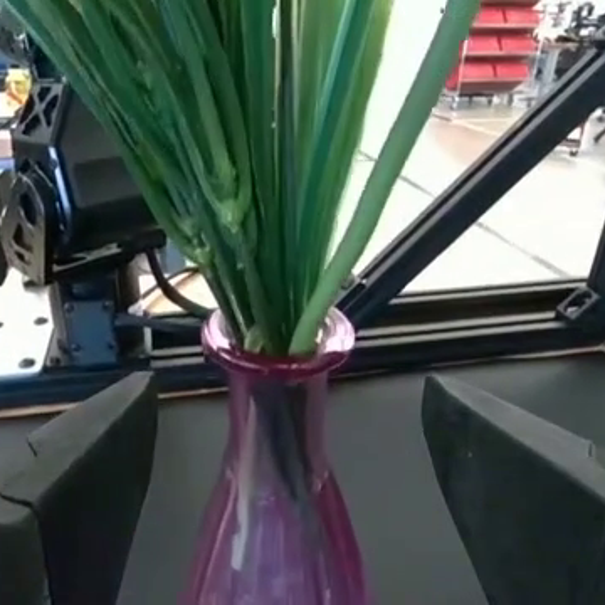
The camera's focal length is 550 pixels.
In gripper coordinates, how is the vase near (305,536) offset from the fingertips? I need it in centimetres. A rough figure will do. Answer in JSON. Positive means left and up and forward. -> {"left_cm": 0, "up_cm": -4, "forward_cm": 0}
